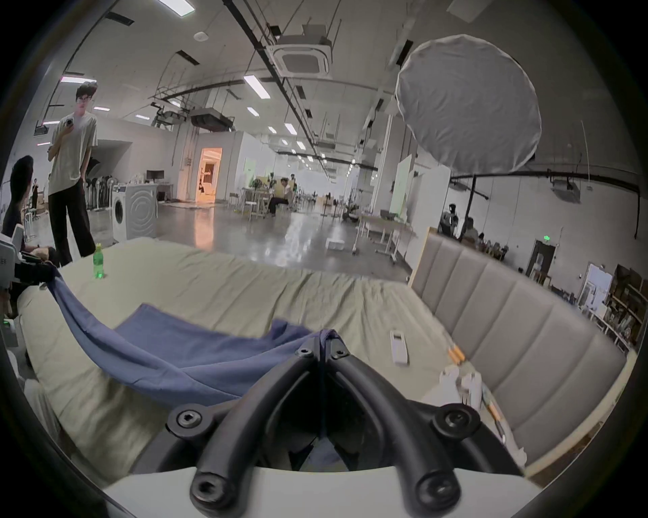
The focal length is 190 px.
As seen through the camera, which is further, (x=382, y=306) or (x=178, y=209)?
(x=178, y=209)

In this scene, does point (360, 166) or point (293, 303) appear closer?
point (293, 303)

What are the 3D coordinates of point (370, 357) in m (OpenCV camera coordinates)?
(0.133, 0.284, 0.495)

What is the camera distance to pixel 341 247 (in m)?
3.43

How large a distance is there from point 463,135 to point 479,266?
2.455 feet

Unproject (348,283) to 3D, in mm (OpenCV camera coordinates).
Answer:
(123, 123, 963)

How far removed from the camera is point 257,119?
610.2cm

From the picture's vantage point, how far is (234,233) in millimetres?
3391

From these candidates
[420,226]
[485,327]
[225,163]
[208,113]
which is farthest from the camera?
[225,163]

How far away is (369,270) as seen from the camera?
2.74 meters

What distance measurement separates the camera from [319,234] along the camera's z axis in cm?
443.3

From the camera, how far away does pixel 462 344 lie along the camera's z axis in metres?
0.55

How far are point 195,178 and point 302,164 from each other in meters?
4.40

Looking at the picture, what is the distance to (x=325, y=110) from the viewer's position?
6000 mm

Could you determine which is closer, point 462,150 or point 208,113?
point 462,150

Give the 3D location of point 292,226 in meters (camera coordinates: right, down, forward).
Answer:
(-0.797, -0.815, 4.720)

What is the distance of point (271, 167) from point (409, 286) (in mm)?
7920

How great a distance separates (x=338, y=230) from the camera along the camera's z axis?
5.27 meters

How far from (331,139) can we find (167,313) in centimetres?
847.9

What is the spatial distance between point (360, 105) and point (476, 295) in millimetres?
7352

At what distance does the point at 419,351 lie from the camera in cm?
53.6

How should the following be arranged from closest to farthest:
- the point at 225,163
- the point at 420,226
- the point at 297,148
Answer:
1. the point at 420,226
2. the point at 225,163
3. the point at 297,148

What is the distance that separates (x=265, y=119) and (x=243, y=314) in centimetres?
830.3
